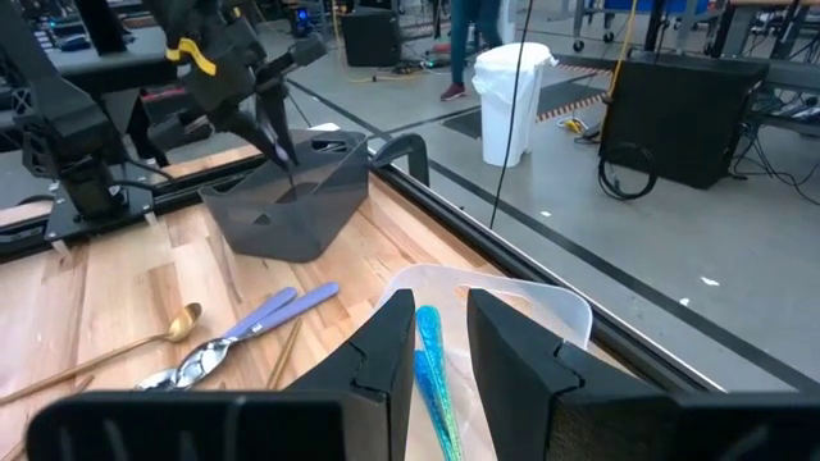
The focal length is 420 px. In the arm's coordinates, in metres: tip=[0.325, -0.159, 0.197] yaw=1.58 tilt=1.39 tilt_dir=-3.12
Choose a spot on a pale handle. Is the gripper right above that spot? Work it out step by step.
Pale handle: at (81, 369)
Spot straight below the gripper: below the picture
Offset right in the picture ≈ -0.316 m
Offset up in the picture ≈ 0.164 m
Picture right, in the arm's axes = (cos(yaw), sin(yaw)) = (cos(1.58), sin(1.58)) = (-0.009, 1.000)
Picture up, in the arm's axes = (-sin(yaw), cos(yaw)) = (-1.000, -0.009)
Move = offset right * picture right + offset up * picture up = -0.316 * (-0.009, 1.000) + 0.164 * (-1.000, -0.009) = (-0.161, -0.317) m
New position = tip + move = (0.325, -0.159) + (-0.161, -0.317) = (0.164, -0.476) m
Length of the move = sqrt((-0.161)^2 + (-0.317)^2) = 0.356 m
Lined up (within 0.02 m)? 0.356 >= 0.02, so no
